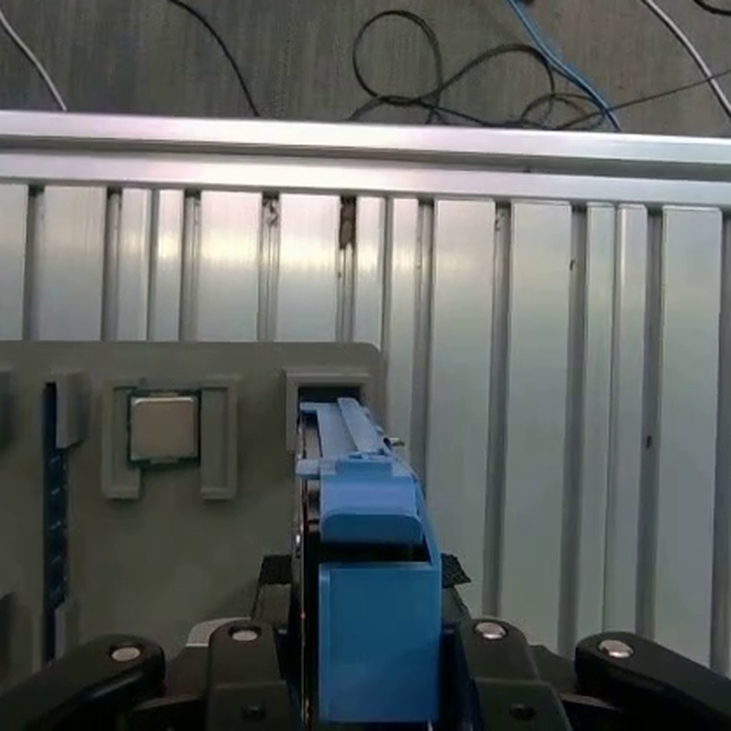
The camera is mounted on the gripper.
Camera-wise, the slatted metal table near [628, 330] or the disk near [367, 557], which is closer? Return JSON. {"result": "disk"}
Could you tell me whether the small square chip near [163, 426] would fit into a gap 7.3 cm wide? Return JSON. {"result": true}
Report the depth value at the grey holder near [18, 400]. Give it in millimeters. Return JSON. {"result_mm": 341}
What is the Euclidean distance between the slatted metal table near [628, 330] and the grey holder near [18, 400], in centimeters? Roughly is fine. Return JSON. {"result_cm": 31}
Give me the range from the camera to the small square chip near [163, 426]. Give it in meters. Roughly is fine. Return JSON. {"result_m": 0.33}
